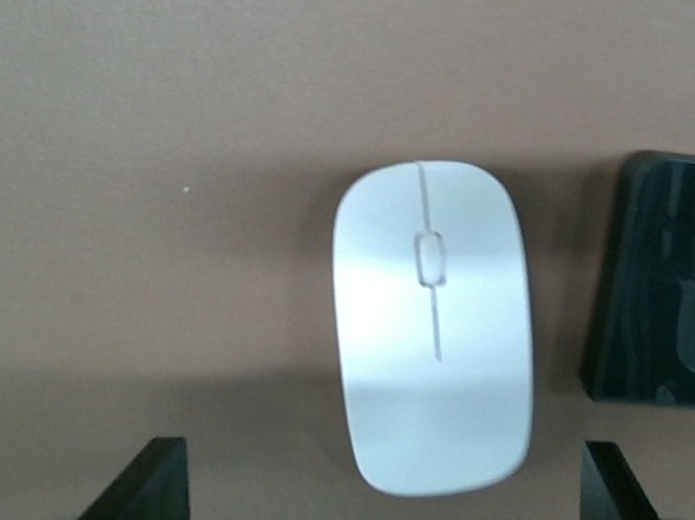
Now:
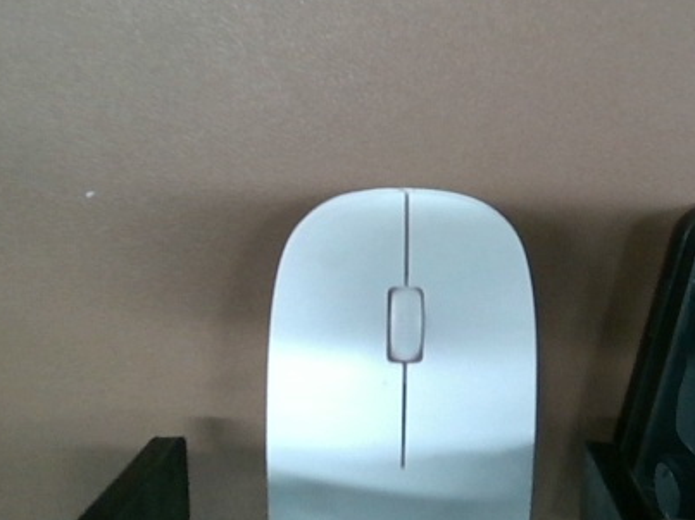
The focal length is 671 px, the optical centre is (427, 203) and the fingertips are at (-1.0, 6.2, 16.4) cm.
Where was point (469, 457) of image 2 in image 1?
[485, 349]
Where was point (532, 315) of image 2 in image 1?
[519, 246]
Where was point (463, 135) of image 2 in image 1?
[457, 117]
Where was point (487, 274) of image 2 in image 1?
[485, 219]
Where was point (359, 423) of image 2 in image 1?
[404, 332]
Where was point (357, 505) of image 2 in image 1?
[409, 400]
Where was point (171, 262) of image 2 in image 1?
[250, 232]
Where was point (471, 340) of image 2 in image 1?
[478, 265]
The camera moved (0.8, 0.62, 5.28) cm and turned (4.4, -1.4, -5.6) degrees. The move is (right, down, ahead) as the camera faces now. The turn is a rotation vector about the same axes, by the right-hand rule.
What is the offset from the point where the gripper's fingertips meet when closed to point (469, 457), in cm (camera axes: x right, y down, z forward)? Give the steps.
Same point in image 1: (485, 349)
Lens distortion: small
Without the rotation = (485, 349) rotated by (-4.4, 1.4, 5.6) degrees = (485, 410)
Disparity in y = 410 - 457 = -47 px
Pixels from centre = 410 - 203 = 207 px
Depth = (focal length × move down - pixels from centre × move ahead) / disparity = (671 × 0.62 - 207 × 5.28) / (-47) = (416.02 - 1092.96) / (-47) = -676.94 / (-47) = 14.4 cm
Right of the camera = (x - centre x) × depth / focal length = (469 - 427) × 14.4 / 671 = 0.9 cm
Down from the camera = (y - centre y) × depth / focal length = (457 - 203) × 14.4 / 671 = 5.5 cm
Offset = (right, down, depth) - fingertips = (0.9, 5.5, 14.4) - (-1.0, 6.2, 16.4) = (1.9, -0.7, -2.0) cm
Between the fingers? yes
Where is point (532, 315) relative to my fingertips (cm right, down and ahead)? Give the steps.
Same point in image 1: (519, 246)
Lens distortion: small
Without the rotation = (519, 246) rotated by (-4.4, 1.4, 5.6) degrees = (529, 308)
Disparity in y = 308 - 315 = -7 px, too small to triangulate
Estimated depth ≈ 14.7 cm
Right of the camera = (x - centre x) × depth / focal length = (532 - 427) × 14.7 / 671 = 2.3 cm
Down from the camera = (y - centre y) × depth / focal length = (315 - 203) × 14.7 / 671 = 2.5 cm
Offset = (right, down, depth) - fingertips = (2.3, 2.5, 14.7) - (-1.0, 6.2, 16.4) = (3.3, -3.7, -1.7) cm
Between the fingers? no
